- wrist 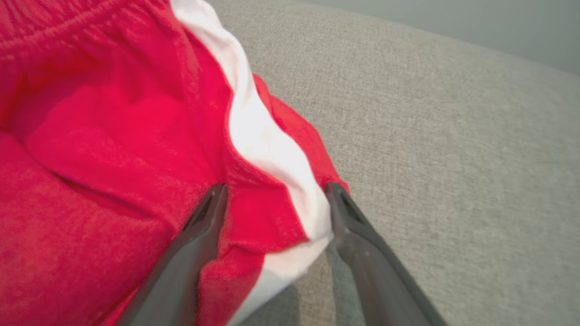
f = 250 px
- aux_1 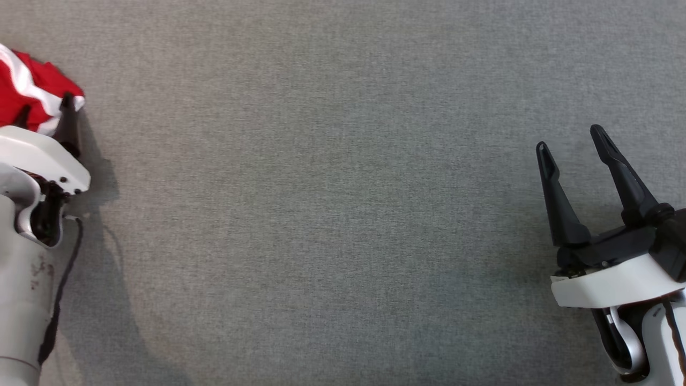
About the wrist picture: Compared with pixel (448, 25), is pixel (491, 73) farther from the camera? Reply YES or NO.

NO

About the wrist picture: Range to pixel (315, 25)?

6.8 inches

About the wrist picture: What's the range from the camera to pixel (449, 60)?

6.8 inches

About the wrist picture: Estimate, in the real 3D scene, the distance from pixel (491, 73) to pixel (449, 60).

1.2 inches

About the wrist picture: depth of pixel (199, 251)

2.9 inches

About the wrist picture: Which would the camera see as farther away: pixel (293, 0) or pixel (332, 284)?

Pixel (293, 0)

